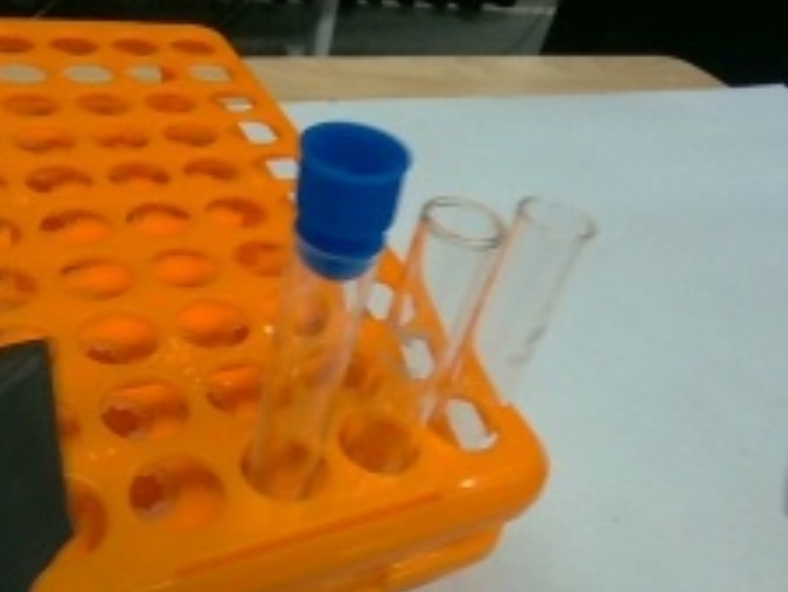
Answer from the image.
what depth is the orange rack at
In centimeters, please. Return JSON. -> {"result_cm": 22.2}
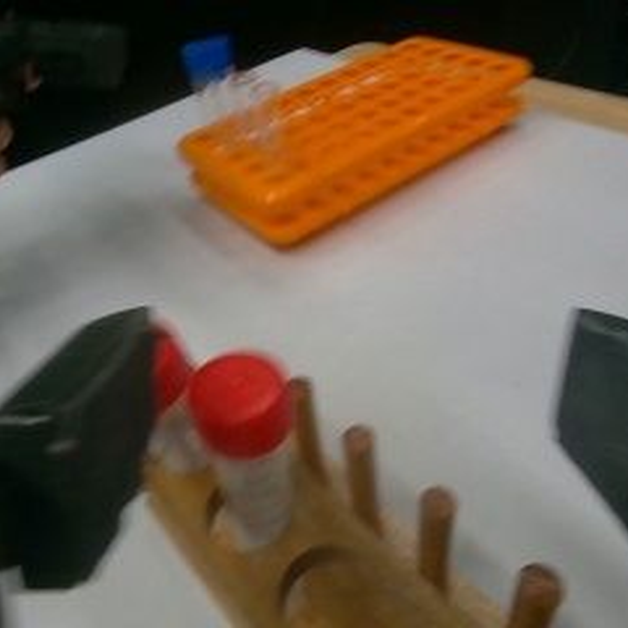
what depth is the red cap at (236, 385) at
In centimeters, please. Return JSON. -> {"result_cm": 11.2}
